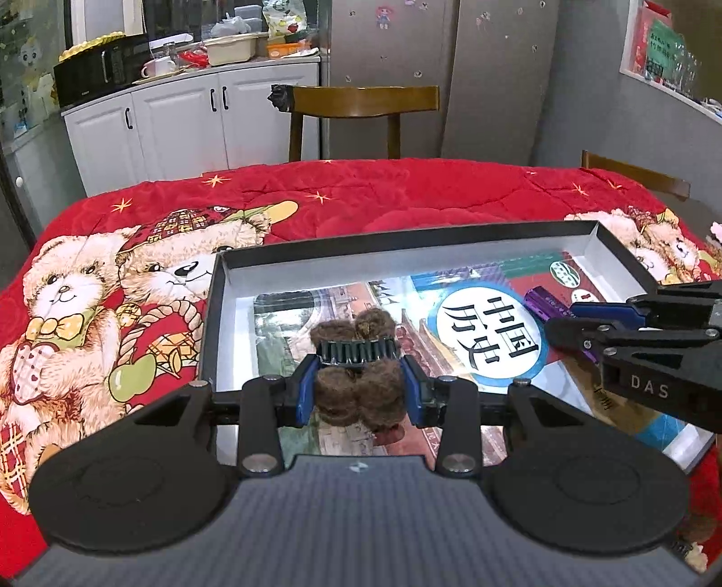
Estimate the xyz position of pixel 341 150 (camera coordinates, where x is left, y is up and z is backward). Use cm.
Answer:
(7.6, 51.0, -121.7)

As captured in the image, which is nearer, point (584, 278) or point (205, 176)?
point (584, 278)

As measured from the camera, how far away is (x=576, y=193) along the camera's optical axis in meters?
0.374

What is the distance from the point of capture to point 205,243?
265 millimetres

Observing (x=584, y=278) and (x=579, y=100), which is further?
(x=579, y=100)

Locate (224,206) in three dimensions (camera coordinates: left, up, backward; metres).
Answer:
(0.136, 0.077, -0.311)

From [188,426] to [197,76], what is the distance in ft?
5.227

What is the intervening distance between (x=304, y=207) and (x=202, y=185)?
0.136m

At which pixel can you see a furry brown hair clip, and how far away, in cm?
[357, 384], 13.9 cm

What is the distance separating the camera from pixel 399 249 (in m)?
0.224

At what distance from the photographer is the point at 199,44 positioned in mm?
1218

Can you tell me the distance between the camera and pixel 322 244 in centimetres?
21.0

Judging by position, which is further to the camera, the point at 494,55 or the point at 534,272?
the point at 494,55

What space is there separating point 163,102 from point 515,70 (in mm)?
1526

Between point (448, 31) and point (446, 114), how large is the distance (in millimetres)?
339

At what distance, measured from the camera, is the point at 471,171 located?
1.290 ft

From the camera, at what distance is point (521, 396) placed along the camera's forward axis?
89 millimetres

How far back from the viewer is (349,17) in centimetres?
86.0
